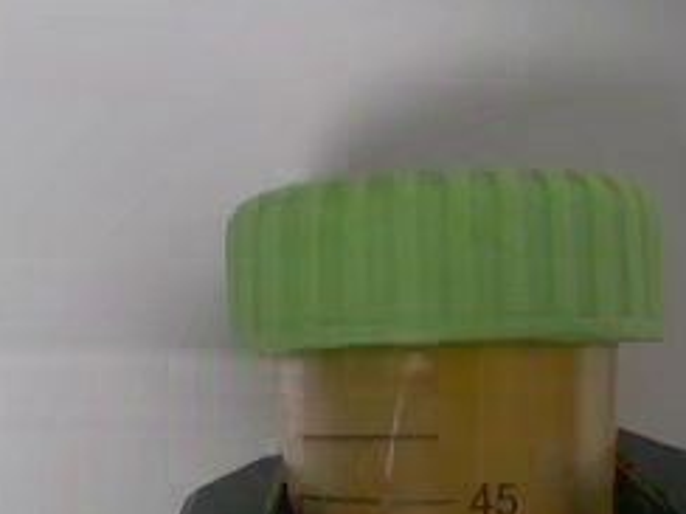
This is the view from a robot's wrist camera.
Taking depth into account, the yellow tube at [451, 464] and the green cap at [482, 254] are 1.5 centimetres apart.
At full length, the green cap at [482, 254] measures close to 3.3 centimetres.
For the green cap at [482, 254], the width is 1.2 centimetres.
